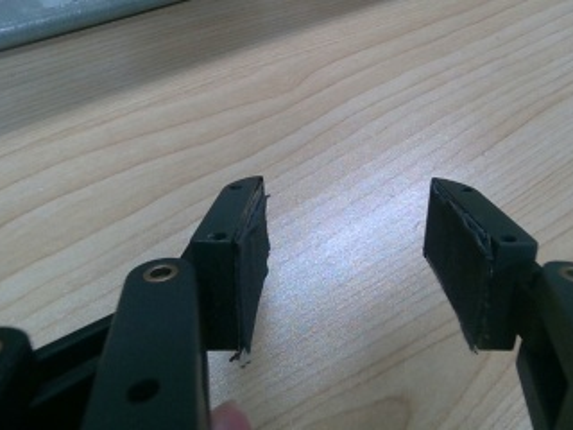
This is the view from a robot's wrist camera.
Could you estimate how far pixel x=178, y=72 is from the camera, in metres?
roughly 0.17 metres
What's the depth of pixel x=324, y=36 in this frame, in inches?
roughly 7 inches
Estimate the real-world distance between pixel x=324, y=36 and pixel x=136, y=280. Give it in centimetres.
roughly 16 centimetres
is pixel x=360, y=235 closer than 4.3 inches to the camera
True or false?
false
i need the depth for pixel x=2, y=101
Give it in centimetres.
roughly 16 centimetres
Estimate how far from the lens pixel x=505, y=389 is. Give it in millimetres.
roughly 112 millimetres
